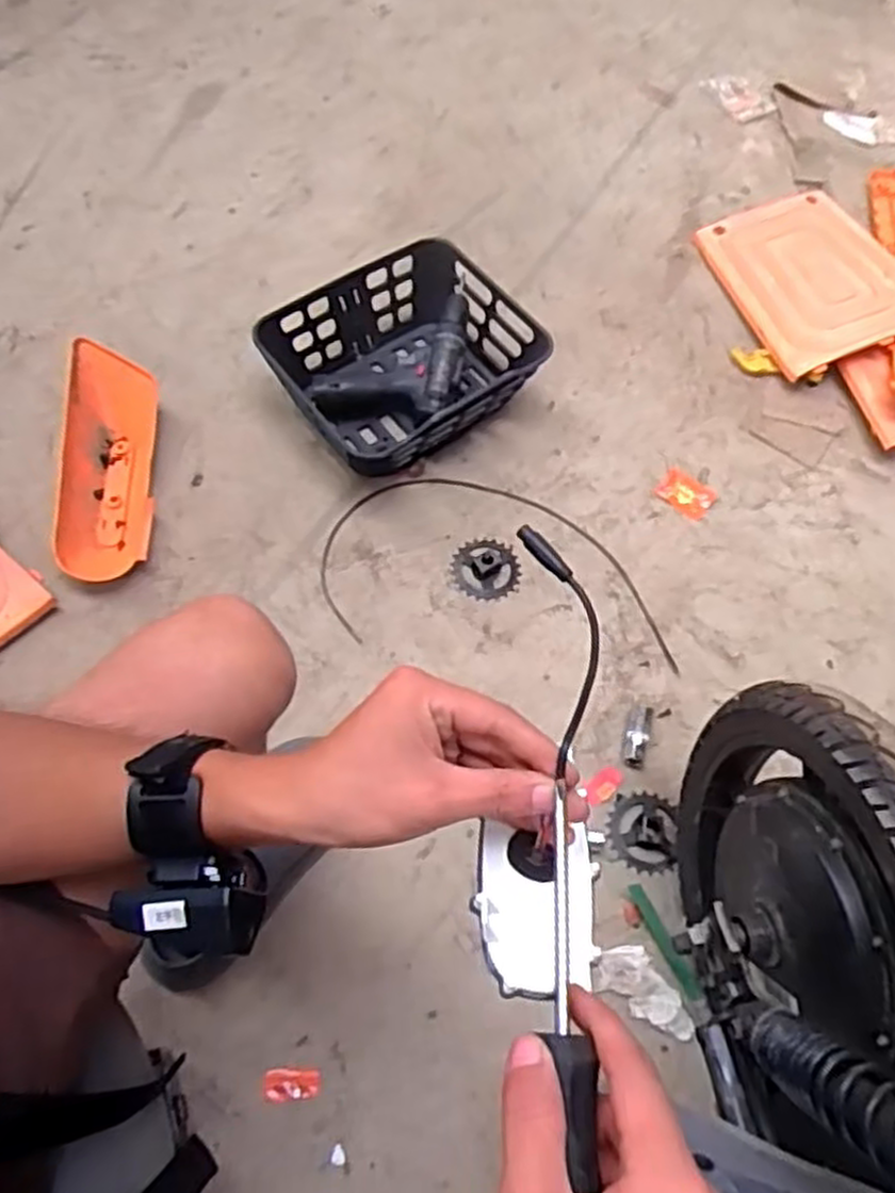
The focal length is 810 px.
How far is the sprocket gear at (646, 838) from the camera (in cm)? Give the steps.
Edges: (642, 792), (642, 873)
Actual size across the line of sight ~ 8.8 cm
Size in the image = 873 - 792 = 81 px
Distance = focal length * actual size / size in the image = 810 * 8.8 / 81 = 88.0 cm
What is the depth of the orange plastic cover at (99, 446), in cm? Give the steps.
Edges: (110, 348), (94, 584)
Actual size across the line of sight ~ 30.2 cm
Size in the image = sqrt((110 - 94)**2 + (584 - 348)**2) = 237 px
Distance = focal length * actual size / size in the image = 810 * 30.2 / 237 = 103.2 cm
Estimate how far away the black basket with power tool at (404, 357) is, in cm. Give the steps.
Edges: (305, 419), (502, 288)
Actual size across the line of sight ~ 32.1 cm
Size in the image = sqrt((502 - 305)**2 + (419 - 288)**2) = 237 px
Distance = focal length * actual size / size in the image = 810 * 32.1 / 237 = 109.7 cm
